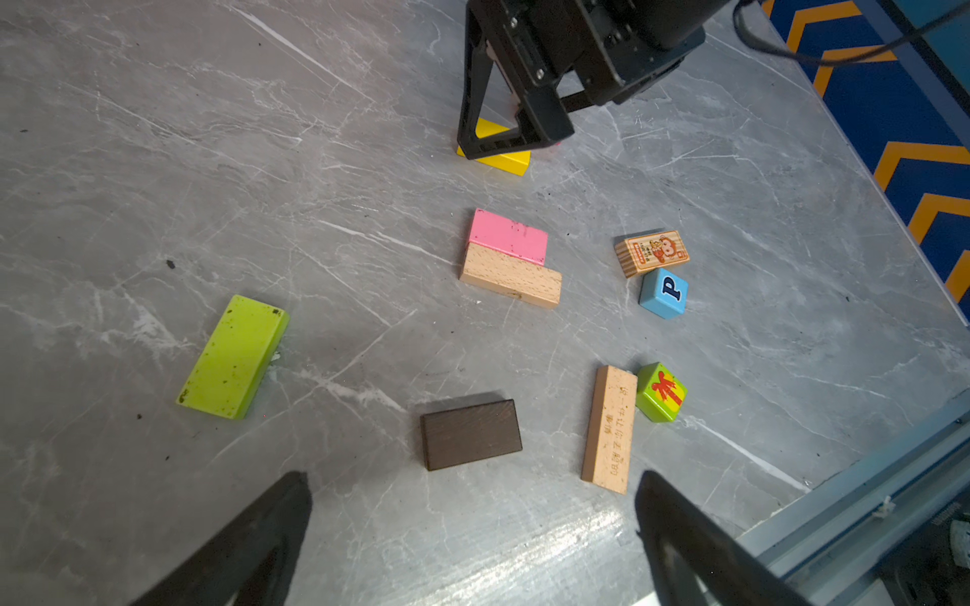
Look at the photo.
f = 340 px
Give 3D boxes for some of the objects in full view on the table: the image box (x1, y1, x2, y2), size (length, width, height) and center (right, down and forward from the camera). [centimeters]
lime green block: [636, 363, 687, 423]; [3.2, 3.0, 2.0]; [12.5, 6.3, 25.8] cm
blue letter cube: [640, 268, 689, 319]; [3.2, 3.0, 1.9]; [14.6, -0.6, 28.9] cm
printed wooden block: [615, 231, 690, 278]; [6.3, 2.9, 1.5]; [14.4, -4.0, 30.2] cm

